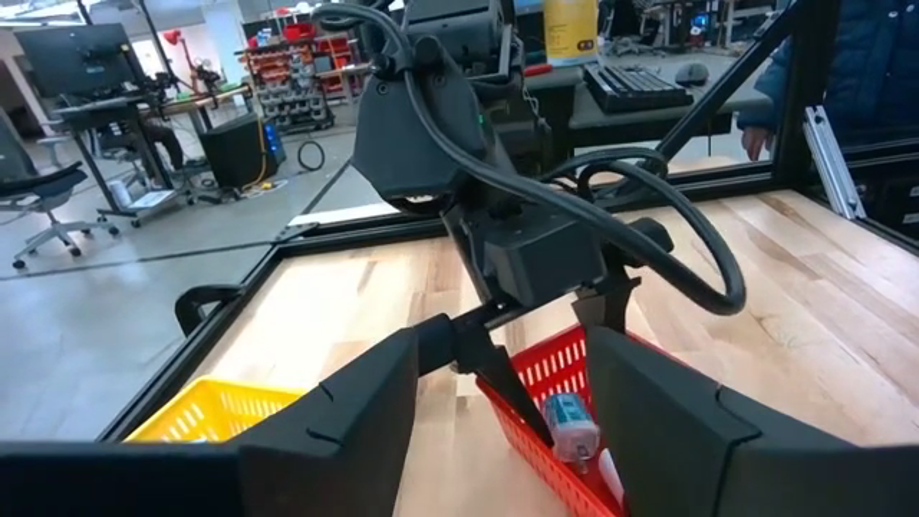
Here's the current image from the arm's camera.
Measured from the fingertips, the red tray at pixel (550, 365) is 0.23 metres away.
